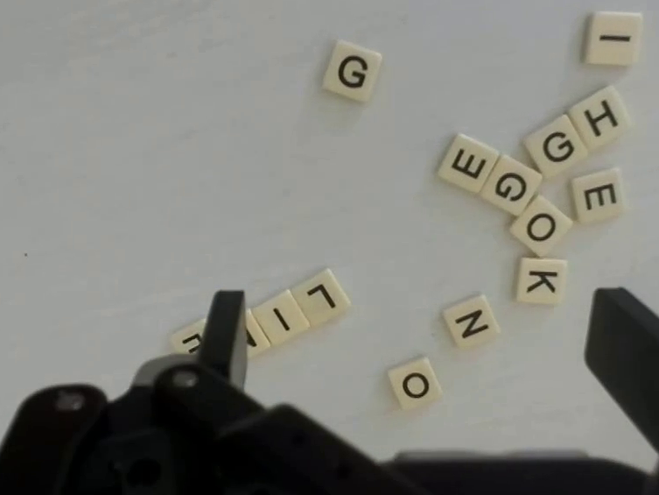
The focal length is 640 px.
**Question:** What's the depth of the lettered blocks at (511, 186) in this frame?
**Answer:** 25.1 cm

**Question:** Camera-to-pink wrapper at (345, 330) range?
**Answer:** not visible

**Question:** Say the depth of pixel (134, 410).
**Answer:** 11.3 cm

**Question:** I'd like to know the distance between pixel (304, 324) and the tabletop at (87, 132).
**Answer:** 11.7 cm

